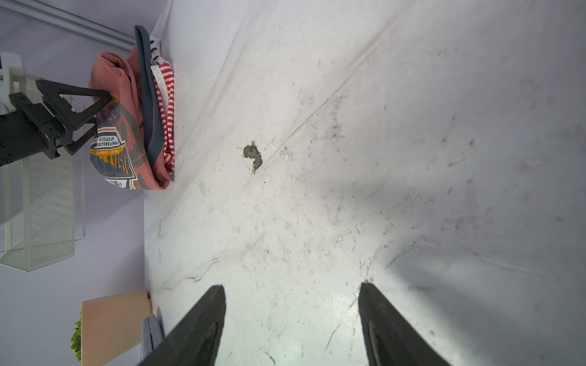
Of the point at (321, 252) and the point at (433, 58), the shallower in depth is the point at (433, 58).
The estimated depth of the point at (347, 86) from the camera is 122 mm.
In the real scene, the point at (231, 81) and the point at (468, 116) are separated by 203 mm, point to point.
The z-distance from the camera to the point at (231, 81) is 217 mm.
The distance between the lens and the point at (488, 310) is 80 mm.
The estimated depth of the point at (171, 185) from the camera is 374 mm.
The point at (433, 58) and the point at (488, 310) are 99 mm apart.
